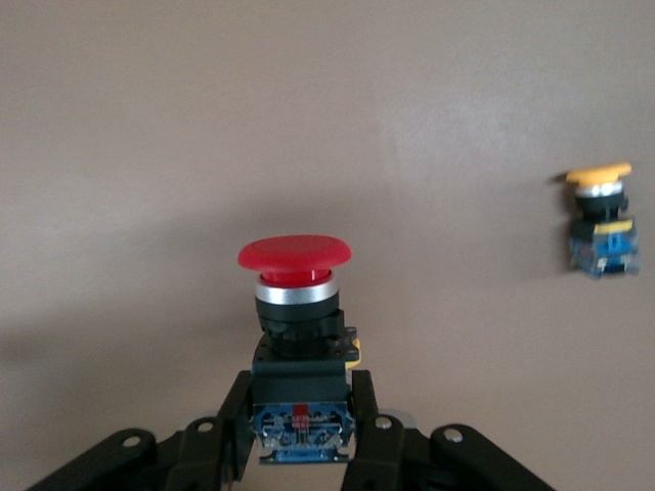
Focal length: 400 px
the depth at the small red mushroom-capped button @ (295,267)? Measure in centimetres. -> Around 13.1 centimetres.
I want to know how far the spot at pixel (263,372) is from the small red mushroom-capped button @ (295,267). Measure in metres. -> Looks like 0.039 metres.
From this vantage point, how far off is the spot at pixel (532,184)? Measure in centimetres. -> I'd say 30.5 centimetres.
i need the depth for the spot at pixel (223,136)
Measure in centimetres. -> The depth is 32.2 centimetres.
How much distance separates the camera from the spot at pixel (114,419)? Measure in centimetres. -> 38.5 centimetres, roughly.
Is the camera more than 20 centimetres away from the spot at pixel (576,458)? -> yes
